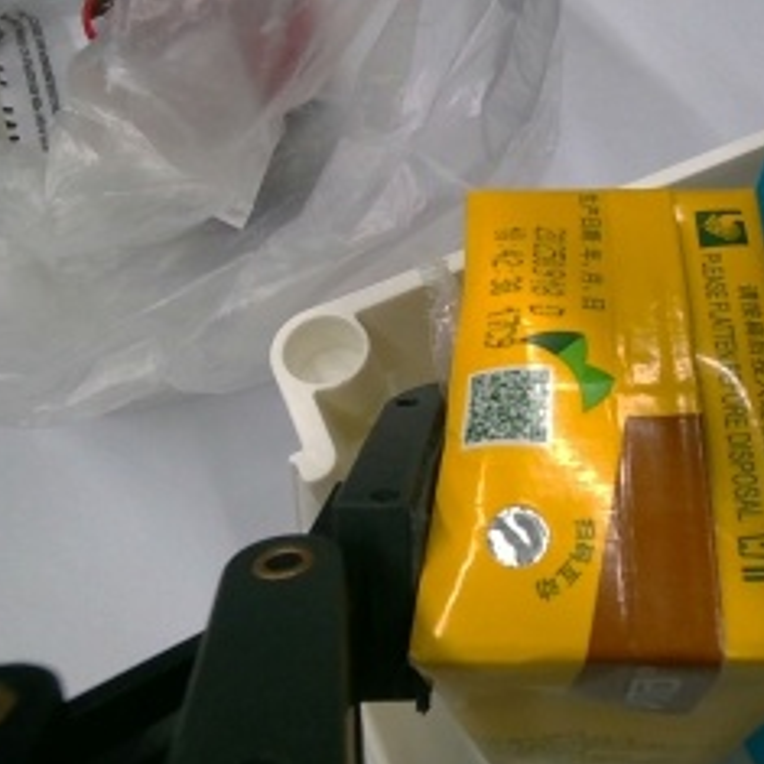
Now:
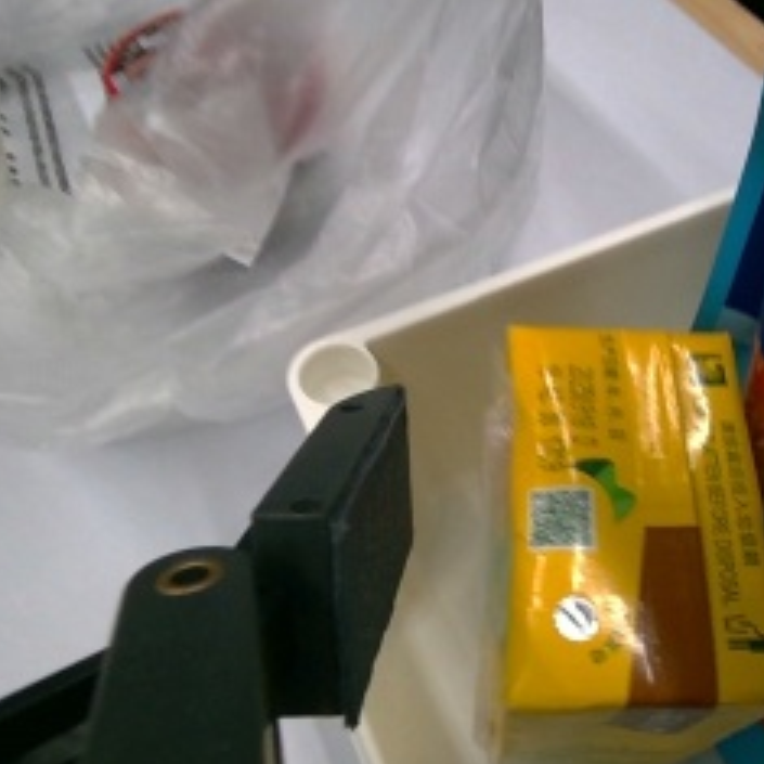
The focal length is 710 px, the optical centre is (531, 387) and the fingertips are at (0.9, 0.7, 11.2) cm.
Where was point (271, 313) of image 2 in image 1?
[260, 278]
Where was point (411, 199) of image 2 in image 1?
[410, 151]
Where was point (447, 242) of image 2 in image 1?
[450, 197]
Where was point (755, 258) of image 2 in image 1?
out of view
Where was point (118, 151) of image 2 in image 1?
[95, 104]
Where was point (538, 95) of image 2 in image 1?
[554, 29]
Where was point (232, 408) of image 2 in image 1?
[223, 380]
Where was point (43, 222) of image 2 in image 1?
[18, 183]
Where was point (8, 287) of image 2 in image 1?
out of view
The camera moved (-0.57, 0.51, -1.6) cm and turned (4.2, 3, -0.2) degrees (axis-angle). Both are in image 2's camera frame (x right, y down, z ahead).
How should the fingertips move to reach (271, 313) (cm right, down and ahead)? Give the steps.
Same point in image 1: (260, 278)
Lens distortion: small
With the camera's turn undone = (260, 278) rotated by (-4.2, -3, 0.2) degrees = (219, 328)
Disparity in x = 219 - 271 = -52 px
Pixels from centre = 219 - 531 = -312 px
Depth = (focal length * move right - pixels from centre * move ahead) / disparity = (710 * (-0.57) - (-312) * (-1.6)) / (-52) = (-404.7 - 499.2) / (-52) = -903.9 / (-52) = 17.4 cm
Right of the camera = (x - centre x) * depth / focal length = (271 - 531) * 17.4 / 710 = -6.4 cm
Down from the camera = (y - centre y) * depth / focal length = (313 - 387) * 17.4 / 710 = -1.8 cm
From the fingertips = (right, down, depth) - fingertips = (-6.4, -1.8, 17.4) - (0.9, 0.7, 11.2) = (-7.3, -2.5, 6.2) cm
Would the fingertips close on that exact spot? no
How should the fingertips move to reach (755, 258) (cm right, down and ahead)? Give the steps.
Same point in image 1: out of view, so can't triangulate
Estimated depth ~ 14.3 cm
Right of the camera = (x - centre x) * depth / focal length = (755 - 531) * 14.3 / 710 = 4.5 cm
Down from the camera = (y - centre y) * depth / focal length = (258 - 387) * 14.3 / 710 = -2.6 cm
From the fingertips = (right, down, depth) - fingertips = (4.5, -2.6, 14.3) - (0.9, 0.7, 11.2) = (3.6, -3.3, 3.1) cm
Would the fingertips close on that exact spot? no
